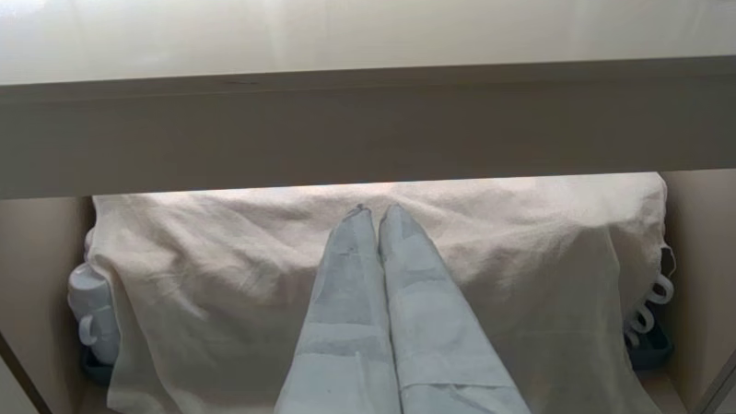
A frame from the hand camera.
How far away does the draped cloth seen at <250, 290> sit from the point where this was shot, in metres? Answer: 0.728
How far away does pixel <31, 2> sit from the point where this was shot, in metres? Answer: 0.536
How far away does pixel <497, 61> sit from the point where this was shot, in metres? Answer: 0.434
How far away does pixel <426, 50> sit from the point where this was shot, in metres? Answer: 0.449
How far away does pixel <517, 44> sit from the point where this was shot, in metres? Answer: 0.456
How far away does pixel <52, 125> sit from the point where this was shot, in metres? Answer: 0.433
